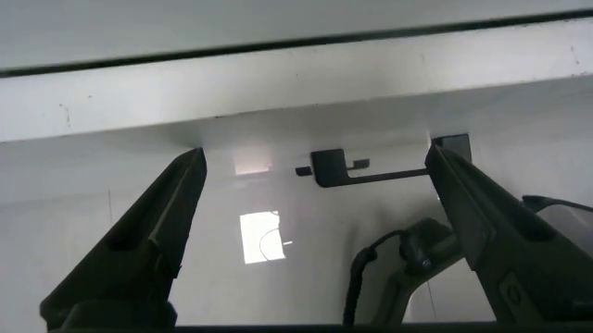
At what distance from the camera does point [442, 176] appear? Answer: ~11.5 centimeters
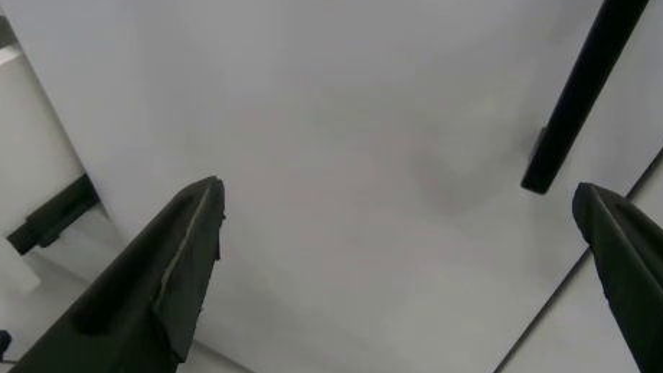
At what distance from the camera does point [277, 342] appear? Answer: ~54.2 centimeters
